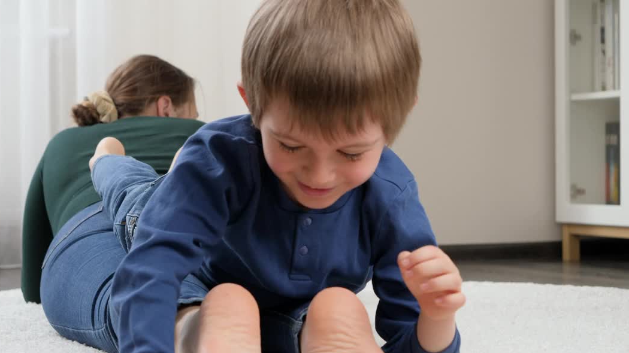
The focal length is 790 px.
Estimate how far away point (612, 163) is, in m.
2.236
